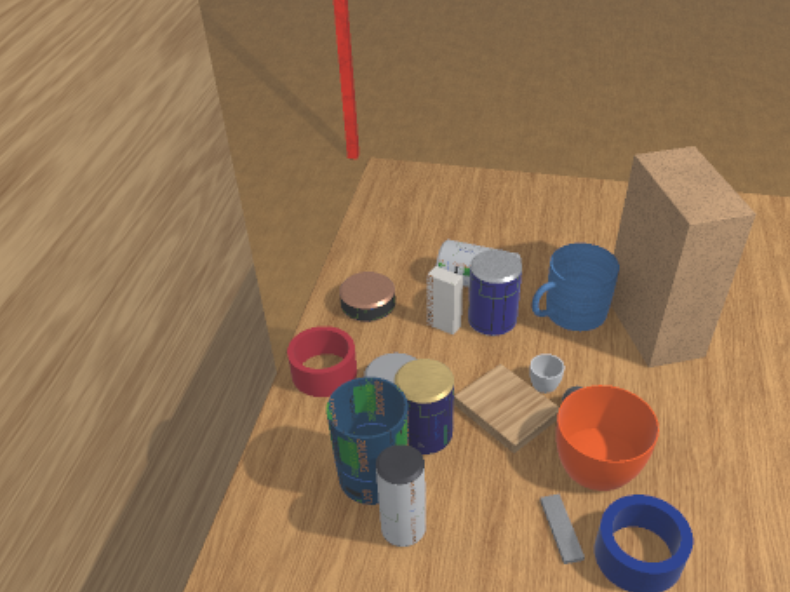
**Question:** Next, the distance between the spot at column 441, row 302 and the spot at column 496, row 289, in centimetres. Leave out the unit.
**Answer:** 8.8

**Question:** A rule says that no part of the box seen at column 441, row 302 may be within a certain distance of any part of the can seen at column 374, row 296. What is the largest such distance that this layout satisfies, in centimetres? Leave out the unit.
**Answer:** 6.0

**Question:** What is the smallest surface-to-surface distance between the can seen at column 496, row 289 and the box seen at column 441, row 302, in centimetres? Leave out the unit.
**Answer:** 1.2

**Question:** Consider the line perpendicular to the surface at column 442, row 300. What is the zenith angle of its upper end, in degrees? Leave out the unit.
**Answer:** 90

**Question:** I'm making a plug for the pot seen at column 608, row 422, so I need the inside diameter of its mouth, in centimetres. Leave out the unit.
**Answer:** 11.8

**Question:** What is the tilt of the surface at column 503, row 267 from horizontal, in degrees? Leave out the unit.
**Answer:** 1

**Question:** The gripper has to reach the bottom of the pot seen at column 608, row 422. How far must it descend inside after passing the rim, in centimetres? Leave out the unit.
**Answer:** 7.1

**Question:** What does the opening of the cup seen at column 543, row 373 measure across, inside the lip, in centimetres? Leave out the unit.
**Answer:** 4.3

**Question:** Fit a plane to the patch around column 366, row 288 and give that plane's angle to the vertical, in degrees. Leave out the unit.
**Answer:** 90

